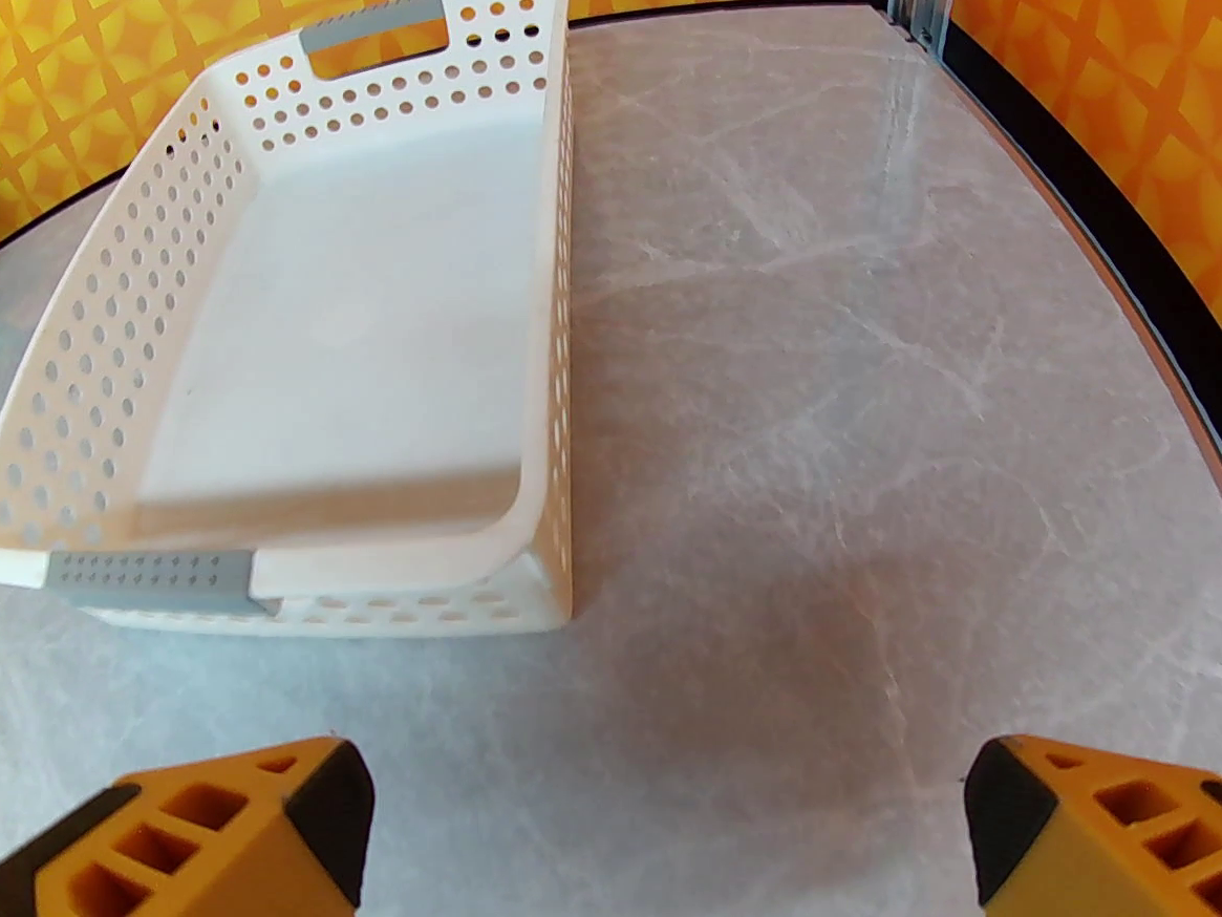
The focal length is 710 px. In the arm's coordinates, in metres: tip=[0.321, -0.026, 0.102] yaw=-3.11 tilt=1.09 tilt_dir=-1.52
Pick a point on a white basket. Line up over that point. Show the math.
White basket: pixel (293, 366)
Going straight down, the gripper lands at: (677, 810)
Offset right in the picture ≈ -0.155 m
Offset up in the picture ≈ 0.159 m
Picture right, in the arm's axes = (cos(yaw), sin(yaw)) = (cos(-3.11), sin(-3.11)) = (-1.000, -0.032)
Picture up, in the arm's axes = (-sin(yaw), cos(yaw)) = (0.032, -1.000)
Move = offset right * picture right + offset up * picture up = -0.155 * (-1.000, -0.032) + 0.159 * (0.032, -1.000) = (0.160, -0.154) m
New position = tip + move = (0.321, -0.026) + (0.160, -0.154) = (0.481, -0.180) m
Length of the move = sqrt(0.160^2 + (-0.154)^2) = 0.222 m
Lined up before the move (within 0.02 m)? 0.222 >= 0.02, so no
